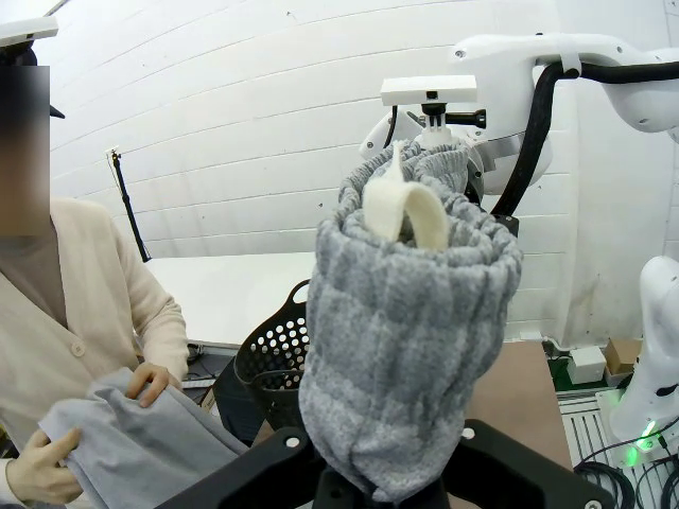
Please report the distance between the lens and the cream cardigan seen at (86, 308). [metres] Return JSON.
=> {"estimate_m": 0.472}
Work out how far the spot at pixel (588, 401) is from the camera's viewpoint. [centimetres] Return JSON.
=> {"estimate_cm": 76.3}
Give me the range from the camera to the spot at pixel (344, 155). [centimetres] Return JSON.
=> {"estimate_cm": 171.3}
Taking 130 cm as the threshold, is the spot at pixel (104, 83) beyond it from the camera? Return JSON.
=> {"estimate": true}
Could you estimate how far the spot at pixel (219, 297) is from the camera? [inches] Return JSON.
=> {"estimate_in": 50.4}
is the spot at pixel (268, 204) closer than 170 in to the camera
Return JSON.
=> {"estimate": true}
